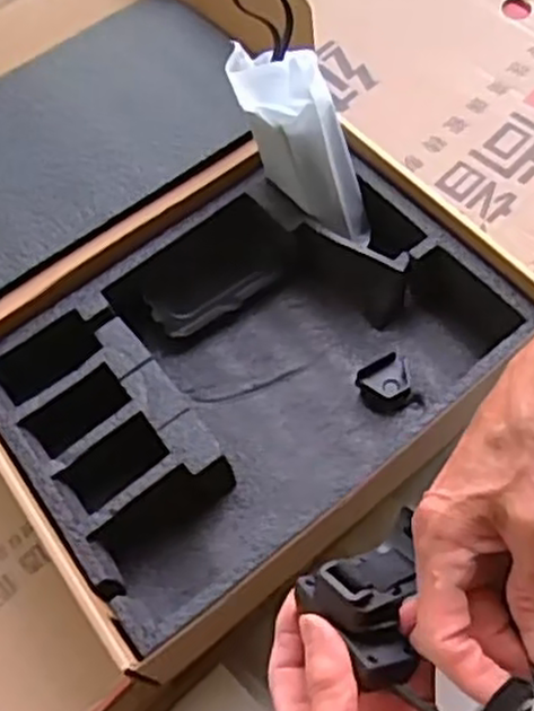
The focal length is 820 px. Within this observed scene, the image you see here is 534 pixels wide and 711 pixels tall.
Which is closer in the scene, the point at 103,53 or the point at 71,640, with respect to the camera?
the point at 71,640

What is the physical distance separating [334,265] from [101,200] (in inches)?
7.85

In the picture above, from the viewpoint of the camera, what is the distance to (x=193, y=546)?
1.968ft

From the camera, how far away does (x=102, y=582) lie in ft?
1.77

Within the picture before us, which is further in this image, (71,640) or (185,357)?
(185,357)

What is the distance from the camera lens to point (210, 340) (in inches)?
26.47

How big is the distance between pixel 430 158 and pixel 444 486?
1.439 ft

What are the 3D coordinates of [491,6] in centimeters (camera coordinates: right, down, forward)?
(23.3, -36.3, 81.0)

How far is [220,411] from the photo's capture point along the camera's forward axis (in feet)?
2.12

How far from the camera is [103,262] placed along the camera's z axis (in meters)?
0.64

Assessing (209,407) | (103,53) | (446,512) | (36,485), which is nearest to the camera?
(446,512)

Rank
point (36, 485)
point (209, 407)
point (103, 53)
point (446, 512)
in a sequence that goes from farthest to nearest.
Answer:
point (103, 53)
point (209, 407)
point (36, 485)
point (446, 512)

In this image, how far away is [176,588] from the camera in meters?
0.58

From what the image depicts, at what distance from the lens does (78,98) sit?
72.4cm

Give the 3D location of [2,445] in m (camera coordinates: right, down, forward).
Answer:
(-0.186, 0.061, 0.590)

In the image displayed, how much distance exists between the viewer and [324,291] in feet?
2.25

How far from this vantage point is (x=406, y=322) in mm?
660

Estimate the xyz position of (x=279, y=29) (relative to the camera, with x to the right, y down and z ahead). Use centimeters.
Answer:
(0.9, -24.2, 58.3)

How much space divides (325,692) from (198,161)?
0.41m

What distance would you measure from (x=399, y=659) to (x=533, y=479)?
124 mm

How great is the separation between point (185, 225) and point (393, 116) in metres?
0.25
